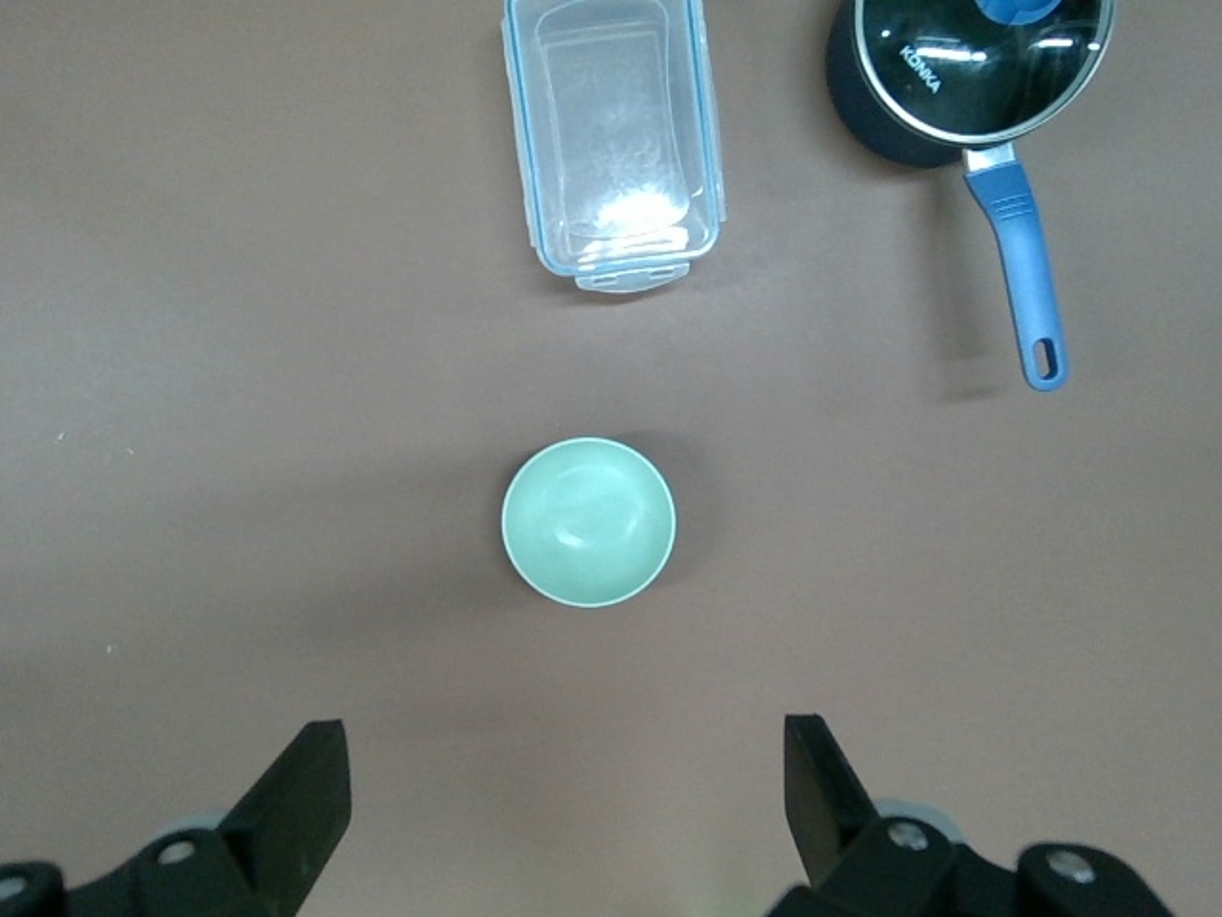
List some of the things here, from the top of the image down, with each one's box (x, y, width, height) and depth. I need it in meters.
clear plastic container: [504, 0, 222, 292]; 0.548 m
blue saucepan: [827, 0, 288, 392]; 0.515 m
mint green bowl: [502, 437, 174, 171]; 0.611 m

